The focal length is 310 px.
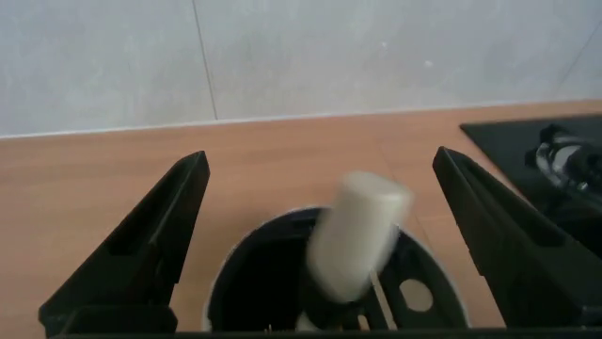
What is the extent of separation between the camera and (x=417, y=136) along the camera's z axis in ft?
2.16

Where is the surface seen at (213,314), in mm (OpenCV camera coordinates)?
(-47, 76, 163)

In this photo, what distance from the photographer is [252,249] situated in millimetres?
195

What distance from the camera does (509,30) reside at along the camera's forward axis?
625 mm

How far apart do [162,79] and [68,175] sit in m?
0.24

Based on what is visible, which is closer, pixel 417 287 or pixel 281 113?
pixel 417 287

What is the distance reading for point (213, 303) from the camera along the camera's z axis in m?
0.17

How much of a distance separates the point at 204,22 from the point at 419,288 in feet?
1.81

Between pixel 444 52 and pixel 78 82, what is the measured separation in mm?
745

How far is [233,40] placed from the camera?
571mm

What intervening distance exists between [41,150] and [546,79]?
1068mm

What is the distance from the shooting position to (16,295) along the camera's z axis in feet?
1.17

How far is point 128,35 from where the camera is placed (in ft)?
1.75

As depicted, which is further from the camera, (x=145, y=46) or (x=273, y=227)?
(x=145, y=46)

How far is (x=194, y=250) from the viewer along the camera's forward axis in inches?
16.27

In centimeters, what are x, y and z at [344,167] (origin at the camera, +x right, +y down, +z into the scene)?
(8.1, -1.1, 56.2)

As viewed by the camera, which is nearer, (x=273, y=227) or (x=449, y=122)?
(x=273, y=227)
